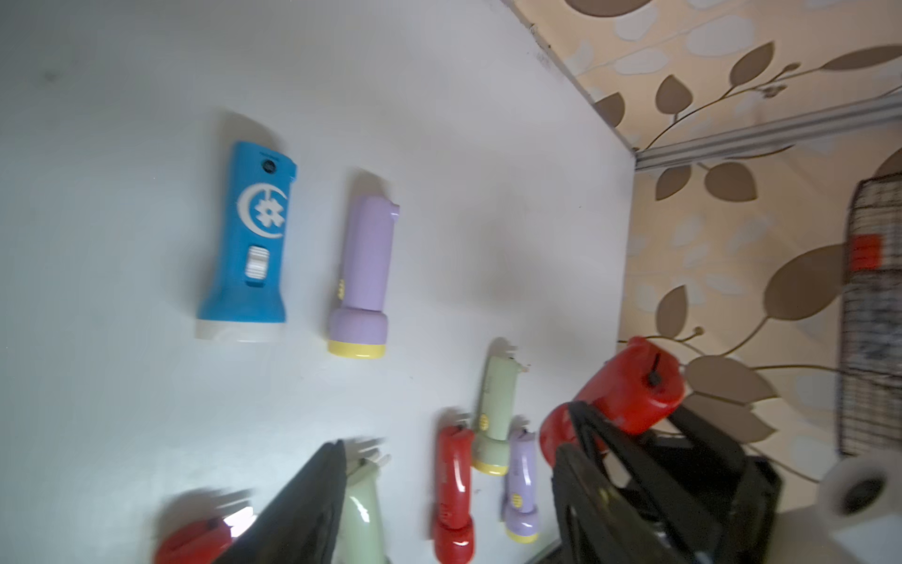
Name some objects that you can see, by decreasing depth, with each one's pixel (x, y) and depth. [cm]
1. purple flashlight: [521, 519], 40.3 cm
2. light green flashlight: [491, 451], 35.3 cm
3. red flashlight: [453, 533], 32.2 cm
4. light green flashlight: [361, 536], 25.2 cm
5. purple flashlight: [358, 328], 23.6 cm
6. blue flashlight: [244, 302], 18.4 cm
7. red flashlight: [642, 384], 17.7 cm

